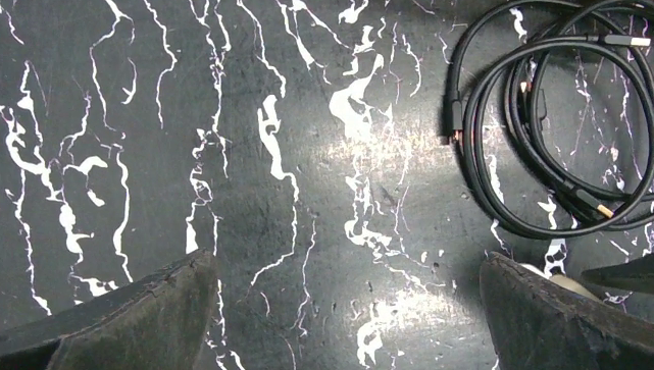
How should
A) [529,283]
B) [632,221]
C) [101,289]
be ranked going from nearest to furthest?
[529,283], [101,289], [632,221]

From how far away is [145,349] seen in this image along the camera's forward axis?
0.100m

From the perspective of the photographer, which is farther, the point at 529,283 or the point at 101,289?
the point at 101,289

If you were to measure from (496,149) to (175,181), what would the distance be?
0.680ft

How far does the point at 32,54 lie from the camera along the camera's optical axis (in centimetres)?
27.3

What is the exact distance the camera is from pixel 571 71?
296 mm

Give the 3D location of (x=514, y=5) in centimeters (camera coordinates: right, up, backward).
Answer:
(12.4, 11.8, -28.7)

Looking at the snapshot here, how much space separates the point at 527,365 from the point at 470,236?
0.189 m

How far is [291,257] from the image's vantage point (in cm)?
27.9

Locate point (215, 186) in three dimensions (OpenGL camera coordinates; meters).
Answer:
(-0.068, -0.001, -0.277)

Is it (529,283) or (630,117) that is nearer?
(529,283)

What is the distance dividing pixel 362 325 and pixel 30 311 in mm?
200

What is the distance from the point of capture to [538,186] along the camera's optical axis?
292 millimetres

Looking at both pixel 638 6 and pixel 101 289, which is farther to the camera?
pixel 638 6

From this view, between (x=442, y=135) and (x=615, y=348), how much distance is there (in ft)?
0.751

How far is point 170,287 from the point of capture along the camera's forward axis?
0.114m

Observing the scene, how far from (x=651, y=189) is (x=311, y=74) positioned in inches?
9.90

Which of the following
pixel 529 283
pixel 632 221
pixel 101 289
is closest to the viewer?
pixel 529 283

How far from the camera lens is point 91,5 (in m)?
0.276

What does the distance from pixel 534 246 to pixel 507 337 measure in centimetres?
19.4

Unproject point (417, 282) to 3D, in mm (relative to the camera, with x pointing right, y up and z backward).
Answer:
(60, -64, -284)

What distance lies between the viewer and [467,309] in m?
0.286

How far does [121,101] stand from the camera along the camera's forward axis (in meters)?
0.275
